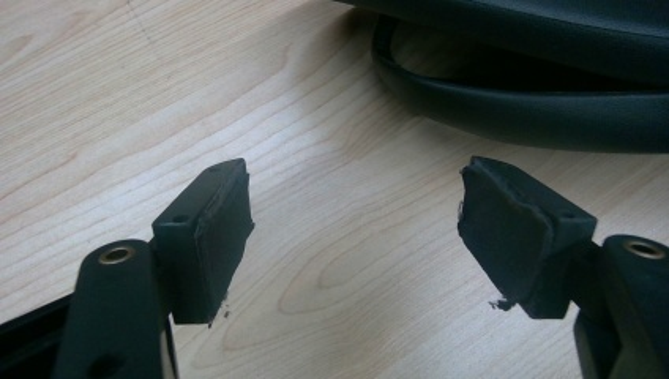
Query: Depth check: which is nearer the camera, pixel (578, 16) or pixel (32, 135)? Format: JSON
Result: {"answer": "pixel (578, 16)"}
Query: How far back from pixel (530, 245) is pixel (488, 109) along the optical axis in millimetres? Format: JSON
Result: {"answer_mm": 62}
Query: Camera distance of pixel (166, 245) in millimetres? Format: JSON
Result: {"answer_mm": 72}
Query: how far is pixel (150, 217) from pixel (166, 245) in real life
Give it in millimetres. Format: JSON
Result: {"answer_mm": 118}
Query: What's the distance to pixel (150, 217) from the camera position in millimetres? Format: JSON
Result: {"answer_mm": 174}
